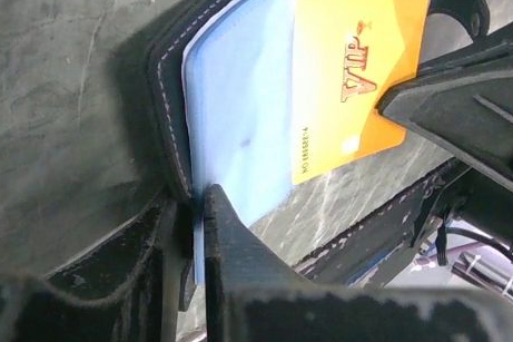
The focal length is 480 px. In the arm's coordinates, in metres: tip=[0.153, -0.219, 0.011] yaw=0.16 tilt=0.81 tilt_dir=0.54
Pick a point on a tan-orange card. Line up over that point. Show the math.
Tan-orange card: pixel (363, 10)
Spot straight below the gripper: (176, 177)
Offset right in the picture: about 0.070 m
Offset up in the picture: about 0.041 m
Picture right, in the arm's axes = (cos(yaw), sin(yaw)) = (cos(0.16), sin(0.16)) = (0.987, 0.159)
Picture up, in the arm's axes = (-sin(yaw), cos(yaw)) = (-0.159, 0.987)
Move = offset right * picture right + offset up * picture up = 0.070 * (0.987, 0.159) + 0.041 * (-0.159, 0.987) = (0.063, 0.052) m
Goal = tip + move = (0.153, -0.219) + (0.063, 0.052) = (0.216, -0.167) m
Distance to move = sqrt(0.063^2 + 0.052^2) = 0.082 m
Lined up to begin with (within 0.02 m)? 0.082 >= 0.02, so no
